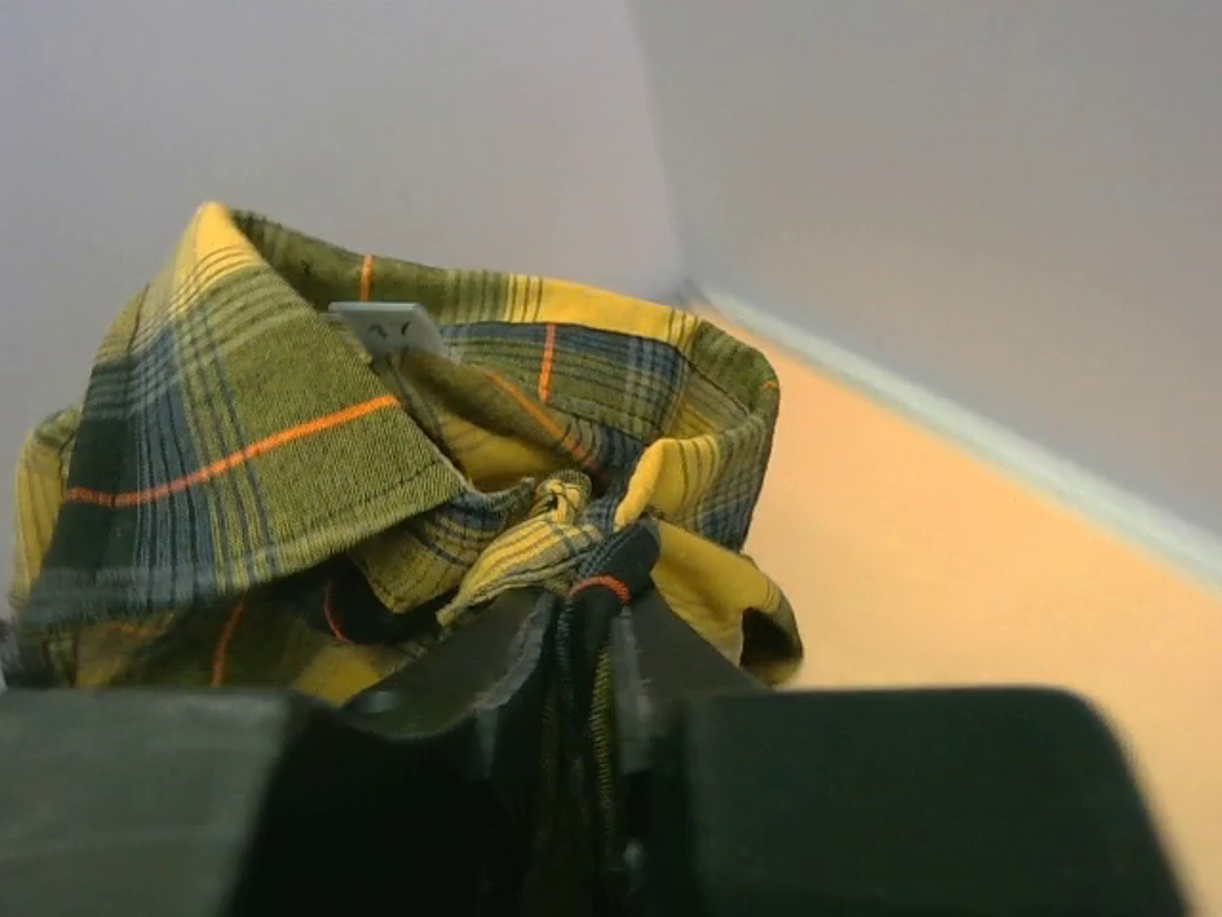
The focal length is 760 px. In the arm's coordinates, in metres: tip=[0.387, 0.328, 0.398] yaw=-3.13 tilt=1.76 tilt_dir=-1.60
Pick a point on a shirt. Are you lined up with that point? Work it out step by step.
Shirt: at (344, 459)
Spot straight below the gripper: below the image
Error right in the image ≈ -0.034 m
Error up in the image ≈ -0.003 m
Image right, in the arm's axes = (cos(yaw), sin(yaw)) = (cos(-3.13), sin(-3.13)) = (-1.000, -0.012)
Image up, in the arm's axes = (-sin(yaw), cos(yaw)) = (0.012, -1.000)
Move = error right × image right + error up × image up = -0.034 × (-1.000, -0.012) + (-0.003) × (0.012, -1.000) = (0.034, 0.003) m
Goal = tip + move = (0.387, 0.328) + (0.034, 0.003) = (0.421, 0.331) m
Distance to move = √(0.034² + 0.003²) = 0.034 m
Lined up (within 0.02 m)? 0.034 ≥ 0.02, so no
